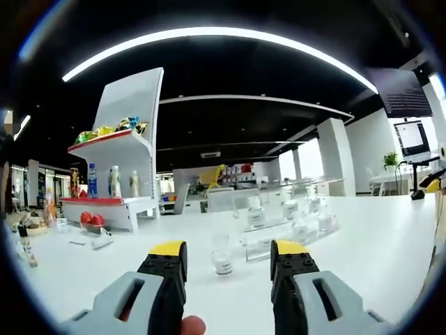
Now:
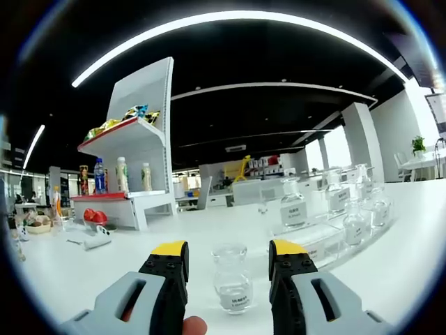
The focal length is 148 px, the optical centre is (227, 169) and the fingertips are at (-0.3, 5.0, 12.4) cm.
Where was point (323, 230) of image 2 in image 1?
[281, 232]
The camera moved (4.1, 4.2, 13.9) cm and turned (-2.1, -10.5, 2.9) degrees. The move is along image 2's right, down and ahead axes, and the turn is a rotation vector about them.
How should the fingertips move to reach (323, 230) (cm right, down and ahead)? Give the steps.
Match in image 1: (281, 232)
Lens distortion: too large to triangulate
Estimated depth ≈ 19.0 cm
Right of the camera ≈ 15.8 cm
Down from the camera ≈ 10.0 cm
From the fingertips = (right, down, depth) − fingertips = (15.8, 10.0, 19.0) − (-0.3, 5.0, 12.4) = (16.1, 5.0, 6.6) cm
Between the fingers? no
